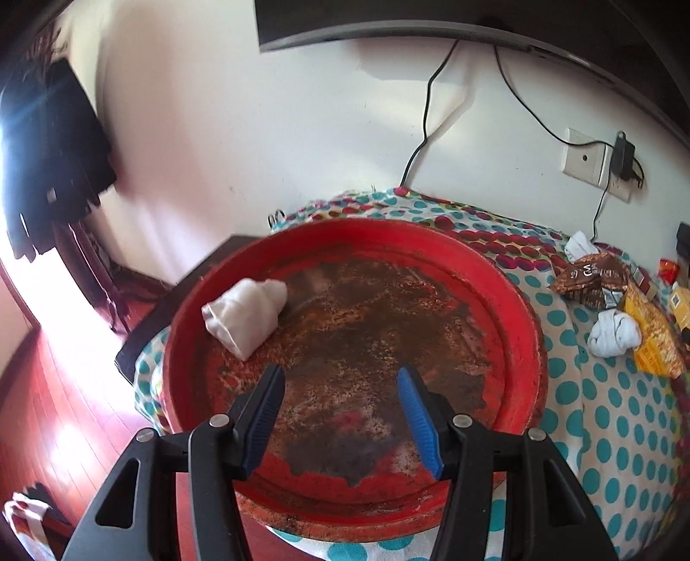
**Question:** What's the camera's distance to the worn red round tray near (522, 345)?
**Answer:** 18.7 centimetres

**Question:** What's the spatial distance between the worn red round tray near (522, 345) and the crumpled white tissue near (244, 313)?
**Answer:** 23.6 centimetres

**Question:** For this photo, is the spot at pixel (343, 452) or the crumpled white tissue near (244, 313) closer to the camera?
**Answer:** The spot at pixel (343, 452)

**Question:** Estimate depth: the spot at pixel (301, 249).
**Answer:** 32.6 centimetres

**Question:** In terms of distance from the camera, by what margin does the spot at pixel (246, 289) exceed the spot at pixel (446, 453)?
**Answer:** 15.2 centimetres

